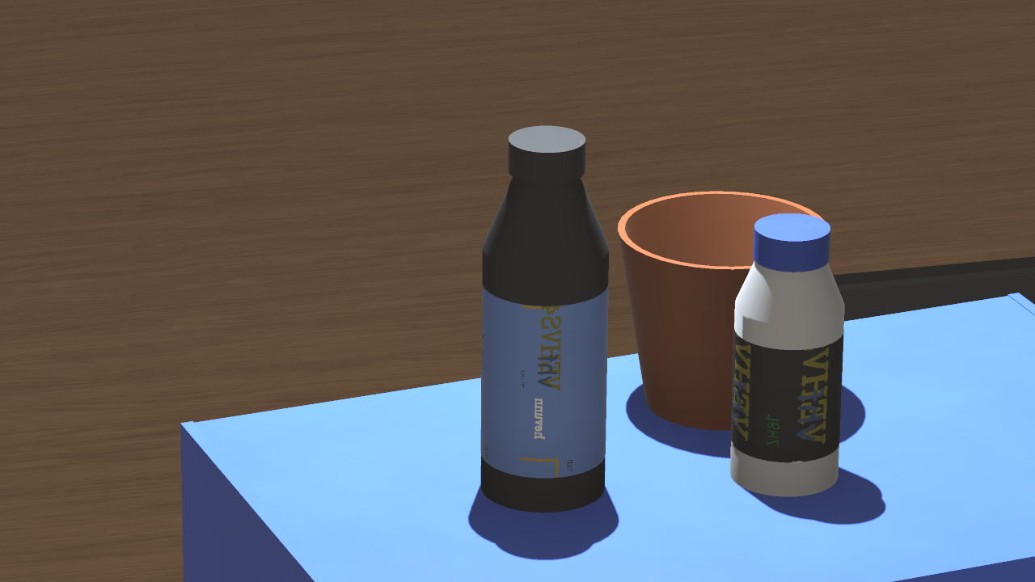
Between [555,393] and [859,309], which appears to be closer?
[555,393]

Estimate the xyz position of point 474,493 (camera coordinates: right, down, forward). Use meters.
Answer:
(-0.017, 0.081, 1.855)

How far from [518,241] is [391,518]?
123 millimetres

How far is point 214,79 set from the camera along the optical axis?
20.247ft

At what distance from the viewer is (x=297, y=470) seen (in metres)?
1.873

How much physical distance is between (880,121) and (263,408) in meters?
1.202

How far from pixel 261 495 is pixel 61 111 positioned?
4243 millimetres

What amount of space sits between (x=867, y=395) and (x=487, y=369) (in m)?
0.197

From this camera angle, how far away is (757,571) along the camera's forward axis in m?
1.792

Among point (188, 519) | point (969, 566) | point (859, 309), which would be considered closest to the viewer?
point (969, 566)

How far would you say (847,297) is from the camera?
160.98 inches

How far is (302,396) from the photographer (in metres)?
5.209

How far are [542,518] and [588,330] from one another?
0.078 m

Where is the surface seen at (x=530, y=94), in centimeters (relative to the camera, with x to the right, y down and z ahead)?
(1.6, -25.9, 613.1)

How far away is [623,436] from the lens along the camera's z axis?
1907 mm

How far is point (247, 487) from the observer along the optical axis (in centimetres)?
185.7

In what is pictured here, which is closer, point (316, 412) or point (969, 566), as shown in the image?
point (969, 566)

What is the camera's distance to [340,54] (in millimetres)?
6268

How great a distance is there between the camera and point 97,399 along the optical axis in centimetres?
519.6

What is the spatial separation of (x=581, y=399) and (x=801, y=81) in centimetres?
438.8

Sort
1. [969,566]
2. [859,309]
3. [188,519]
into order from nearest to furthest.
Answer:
[969,566] < [188,519] < [859,309]

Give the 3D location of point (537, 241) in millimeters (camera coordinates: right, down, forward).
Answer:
(8, -19, 1800)

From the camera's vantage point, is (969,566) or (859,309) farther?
(859,309)
